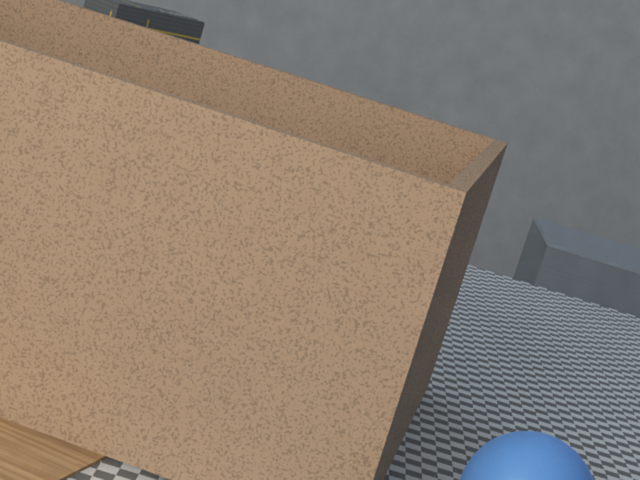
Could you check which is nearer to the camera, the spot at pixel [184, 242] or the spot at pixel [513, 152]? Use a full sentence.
Between the spot at pixel [184, 242] and the spot at pixel [513, 152], the lens is nearest to the spot at pixel [184, 242].
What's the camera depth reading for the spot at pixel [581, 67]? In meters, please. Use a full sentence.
The depth of the spot at pixel [581, 67] is 4.72 metres.
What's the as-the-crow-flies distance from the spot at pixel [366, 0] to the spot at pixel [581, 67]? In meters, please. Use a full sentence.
The Euclidean distance from the spot at pixel [366, 0] to the spot at pixel [581, 67] measures 0.79 metres.
